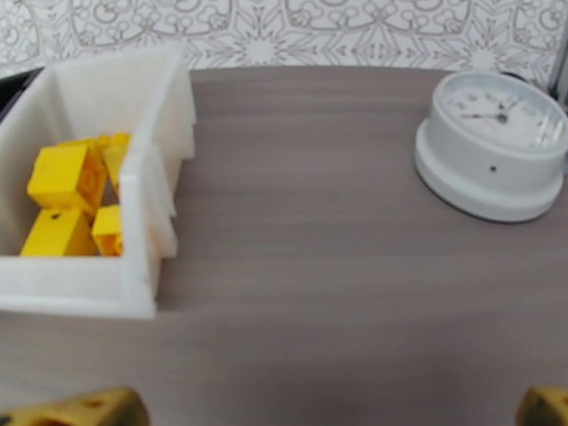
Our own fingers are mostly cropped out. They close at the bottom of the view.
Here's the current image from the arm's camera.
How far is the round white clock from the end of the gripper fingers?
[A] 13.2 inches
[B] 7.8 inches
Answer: [B]
